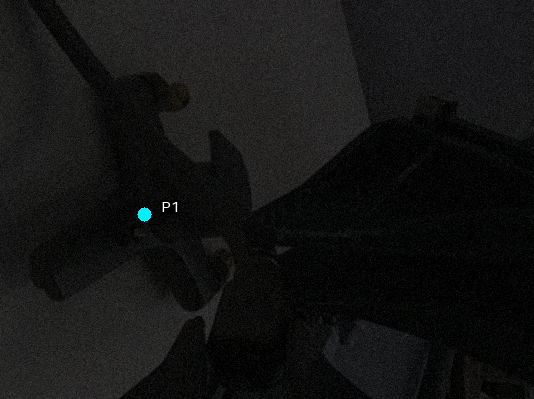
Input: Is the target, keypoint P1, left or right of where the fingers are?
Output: left
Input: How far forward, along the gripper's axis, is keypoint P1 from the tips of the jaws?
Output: roughly 164 millimeters
